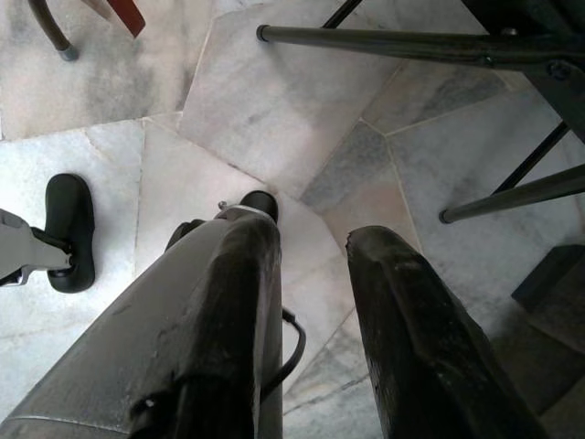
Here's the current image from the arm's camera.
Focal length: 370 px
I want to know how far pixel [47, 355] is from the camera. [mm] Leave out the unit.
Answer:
652
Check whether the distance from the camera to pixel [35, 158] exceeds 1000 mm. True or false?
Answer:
False
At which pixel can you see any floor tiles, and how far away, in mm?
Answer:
[282, 118], 625 mm
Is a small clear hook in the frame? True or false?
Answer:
False
